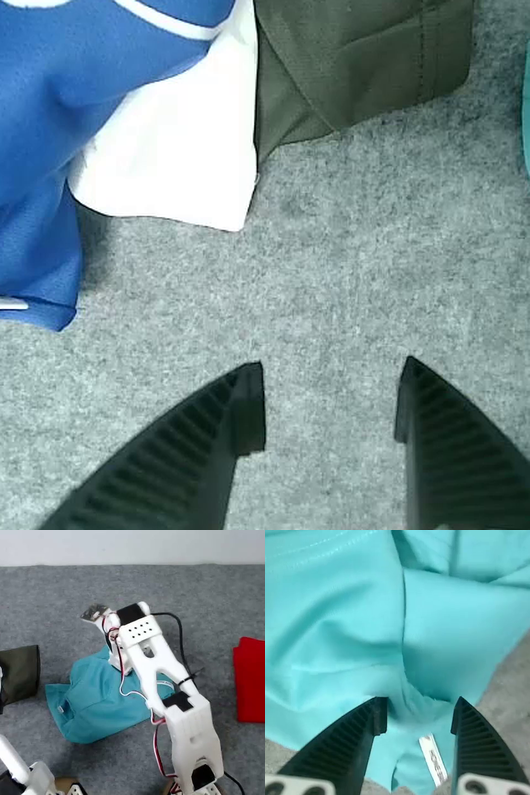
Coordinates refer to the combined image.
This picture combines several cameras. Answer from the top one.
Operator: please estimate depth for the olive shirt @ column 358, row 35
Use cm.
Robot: Seen from the camera, the olive shirt @ column 358, row 35 lies at a depth of 17.2 cm.
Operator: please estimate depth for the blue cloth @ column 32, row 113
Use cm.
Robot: Seen from the camera, the blue cloth @ column 32, row 113 lies at a depth of 14.6 cm.
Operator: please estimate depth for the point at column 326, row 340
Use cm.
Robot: Seen from the camera, the point at column 326, row 340 lies at a depth of 21.7 cm.
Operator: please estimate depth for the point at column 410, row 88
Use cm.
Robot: Seen from the camera, the point at column 410, row 88 lies at a depth of 17.9 cm.
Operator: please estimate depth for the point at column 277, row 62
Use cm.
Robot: Seen from the camera, the point at column 277, row 62 lies at a depth of 17.4 cm.
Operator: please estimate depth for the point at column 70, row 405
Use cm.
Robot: Seen from the camera, the point at column 70, row 405 lies at a depth of 22.7 cm.
